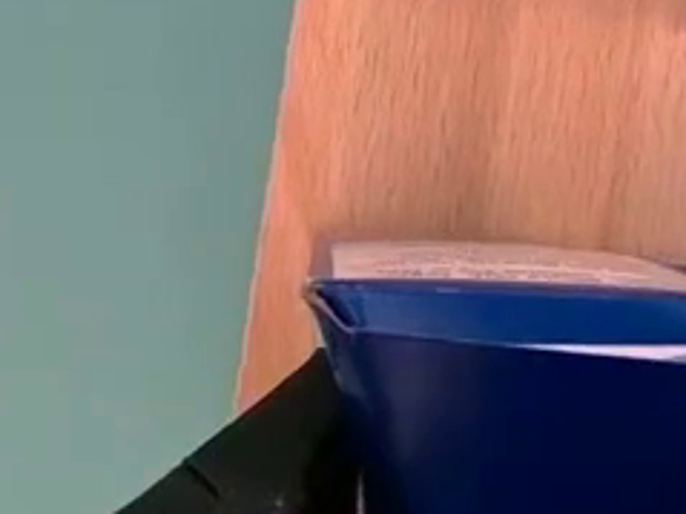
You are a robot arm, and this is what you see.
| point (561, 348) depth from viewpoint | 7.3 cm |
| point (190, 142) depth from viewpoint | 33.5 cm |
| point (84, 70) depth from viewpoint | 33.2 cm |
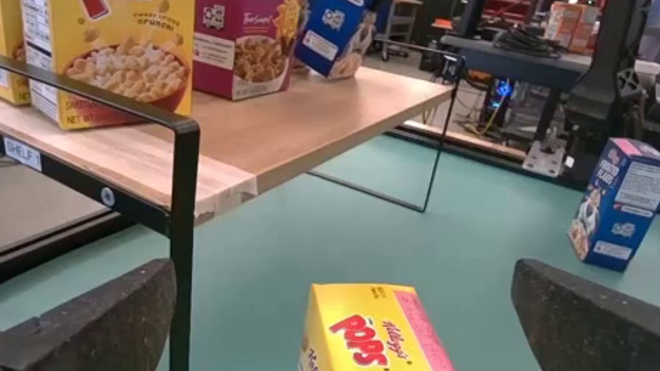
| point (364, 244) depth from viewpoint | 47.0 cm |
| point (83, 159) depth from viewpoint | 19.2 cm |
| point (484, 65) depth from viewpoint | 116.6 cm |
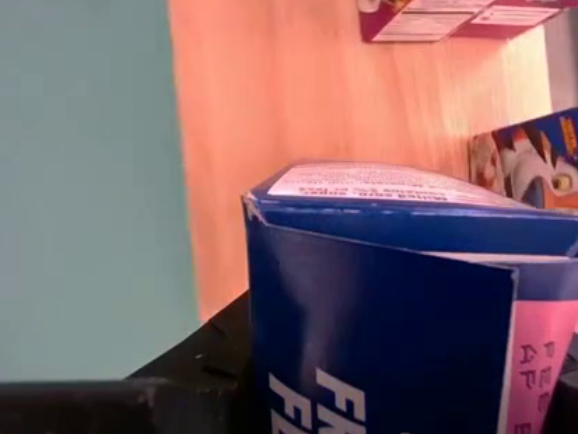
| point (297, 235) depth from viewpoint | 6.2 cm |
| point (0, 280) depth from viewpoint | 31.7 cm |
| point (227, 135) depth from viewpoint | 19.7 cm |
